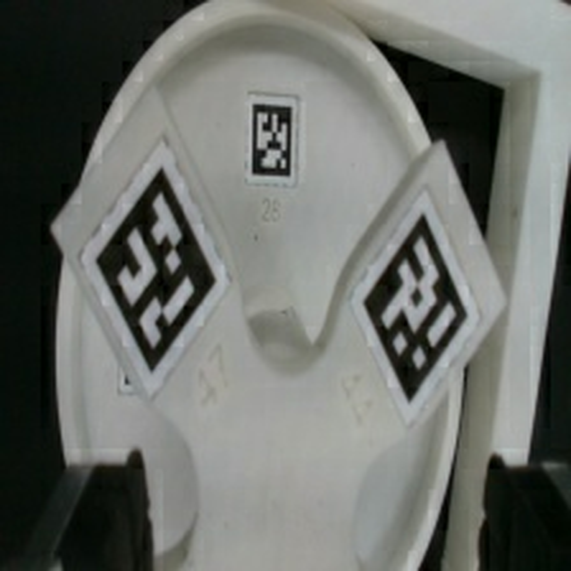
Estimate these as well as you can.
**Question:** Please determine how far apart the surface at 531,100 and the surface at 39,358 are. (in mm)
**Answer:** About 258 mm

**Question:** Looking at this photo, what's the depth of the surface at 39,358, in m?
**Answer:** About 0.208 m

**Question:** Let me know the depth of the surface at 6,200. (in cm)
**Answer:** About 20.3 cm

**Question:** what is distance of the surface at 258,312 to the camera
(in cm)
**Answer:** About 21.0 cm

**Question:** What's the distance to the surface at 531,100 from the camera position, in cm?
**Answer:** About 19.9 cm

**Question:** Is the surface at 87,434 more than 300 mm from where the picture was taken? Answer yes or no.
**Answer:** No

